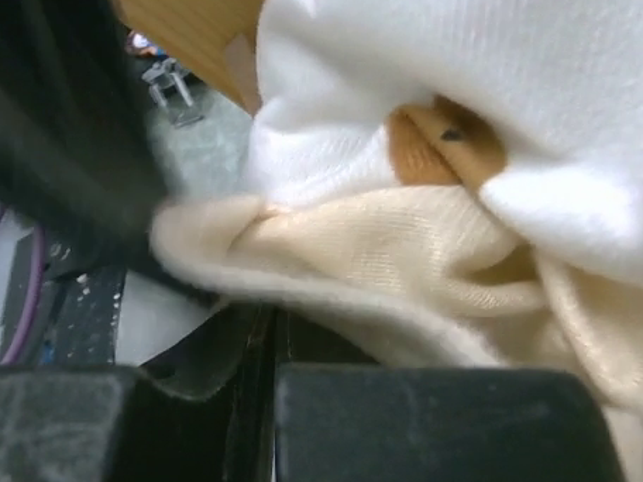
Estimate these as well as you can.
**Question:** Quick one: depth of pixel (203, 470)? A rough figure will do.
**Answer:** 2in.

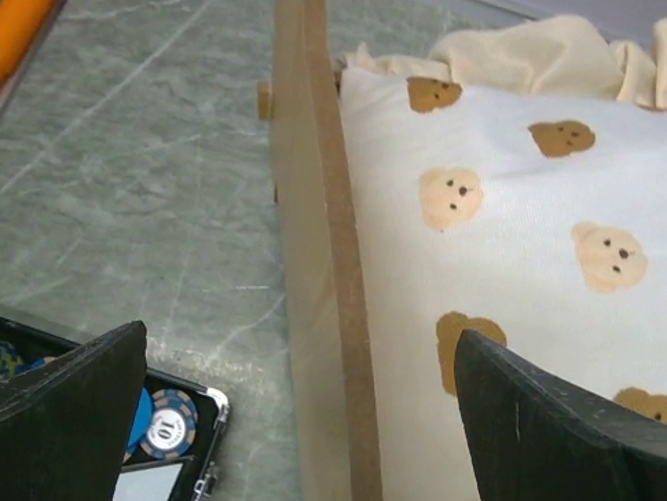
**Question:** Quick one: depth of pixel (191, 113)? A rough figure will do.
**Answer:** 18in.

